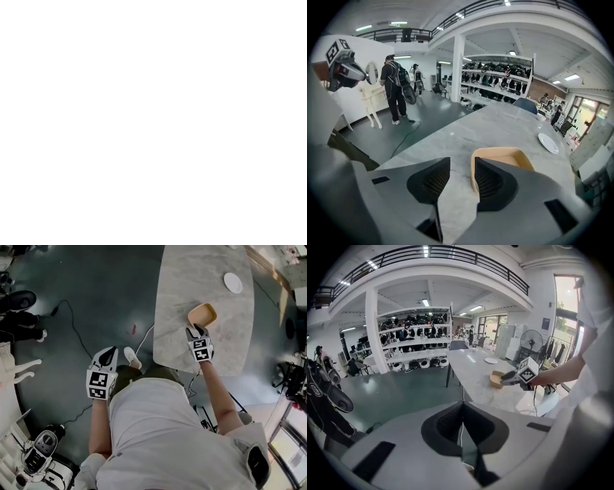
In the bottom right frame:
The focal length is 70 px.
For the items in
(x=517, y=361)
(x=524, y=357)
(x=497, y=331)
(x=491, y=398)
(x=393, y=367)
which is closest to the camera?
(x=491, y=398)

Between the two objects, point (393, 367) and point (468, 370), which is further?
point (393, 367)

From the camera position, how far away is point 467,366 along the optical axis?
2.319 ft

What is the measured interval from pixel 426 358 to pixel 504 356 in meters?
3.466

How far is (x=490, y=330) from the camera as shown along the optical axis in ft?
15.127

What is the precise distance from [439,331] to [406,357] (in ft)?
4.225

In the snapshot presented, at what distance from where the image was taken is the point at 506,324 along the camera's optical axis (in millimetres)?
2807

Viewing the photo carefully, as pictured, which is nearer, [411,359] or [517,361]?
[411,359]

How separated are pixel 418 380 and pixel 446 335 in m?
1.606

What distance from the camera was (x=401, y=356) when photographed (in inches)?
73.20

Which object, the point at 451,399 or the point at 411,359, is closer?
the point at 451,399

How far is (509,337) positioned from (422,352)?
363.1 centimetres

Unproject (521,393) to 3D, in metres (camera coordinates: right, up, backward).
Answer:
(0.420, -0.187, -0.404)

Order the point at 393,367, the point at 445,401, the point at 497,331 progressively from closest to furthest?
the point at 445,401, the point at 393,367, the point at 497,331

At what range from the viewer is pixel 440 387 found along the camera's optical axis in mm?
1440

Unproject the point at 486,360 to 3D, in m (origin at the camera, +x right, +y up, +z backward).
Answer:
(0.308, 0.075, -0.824)

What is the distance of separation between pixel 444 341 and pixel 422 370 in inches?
40.27

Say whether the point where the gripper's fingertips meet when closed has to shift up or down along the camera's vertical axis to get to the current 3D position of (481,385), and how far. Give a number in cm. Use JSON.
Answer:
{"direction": "down", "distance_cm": 7.8}

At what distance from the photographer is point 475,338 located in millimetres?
5506

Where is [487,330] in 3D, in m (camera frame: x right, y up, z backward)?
(1.946, 2.680, -4.804)

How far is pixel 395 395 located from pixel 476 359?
1.623 meters

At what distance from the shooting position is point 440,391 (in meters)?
1.340

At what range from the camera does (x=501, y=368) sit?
2.301ft

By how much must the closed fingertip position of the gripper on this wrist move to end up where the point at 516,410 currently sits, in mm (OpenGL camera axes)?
(297, -187, -196)

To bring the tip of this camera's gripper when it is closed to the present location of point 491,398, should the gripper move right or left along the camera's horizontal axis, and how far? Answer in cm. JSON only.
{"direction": "right", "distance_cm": 17.5}

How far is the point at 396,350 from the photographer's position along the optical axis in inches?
76.32

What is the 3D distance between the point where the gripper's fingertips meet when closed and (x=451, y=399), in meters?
1.224
